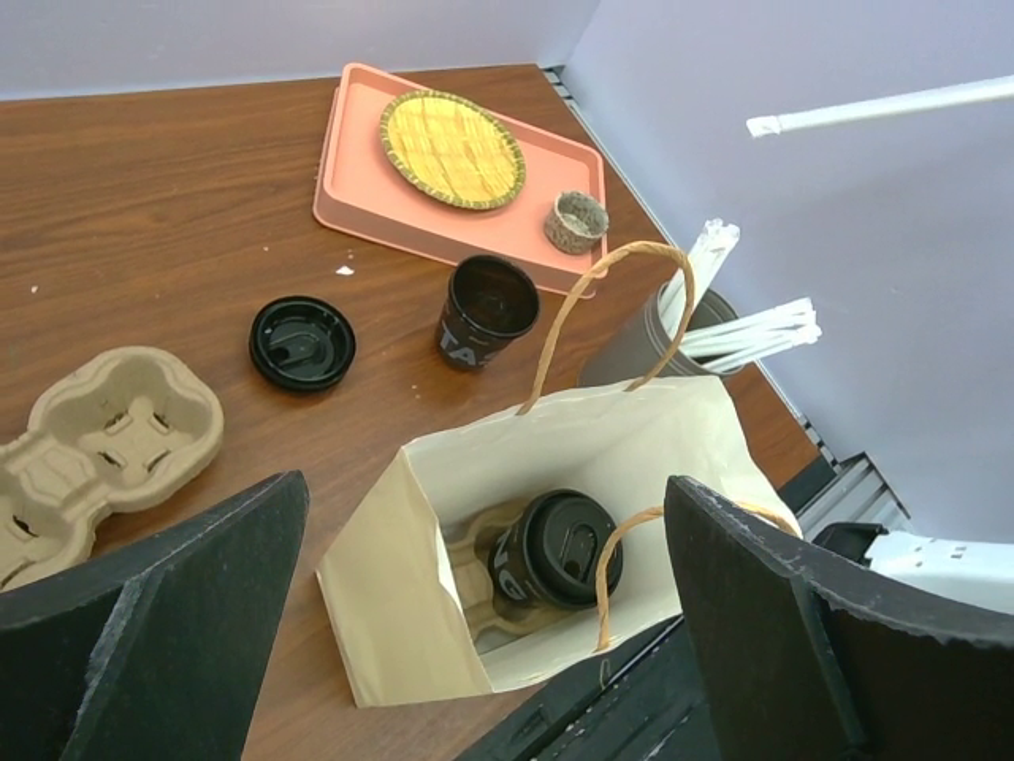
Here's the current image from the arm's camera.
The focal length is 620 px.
**Question:** Exceeds 20 cm in width: the black lid at (301,336)? (yes/no)
**Answer:** No

**Question:** How much distance lies between the black lid at (301,336) and the black coffee cup at (544,562), point to point? Tell me briefly.
**Answer:** roughly 30.0 cm

**Question:** What is the distance between the camera and the paper bag? Tell me briefly.
**Answer:** Somewhere near 44.6 cm.

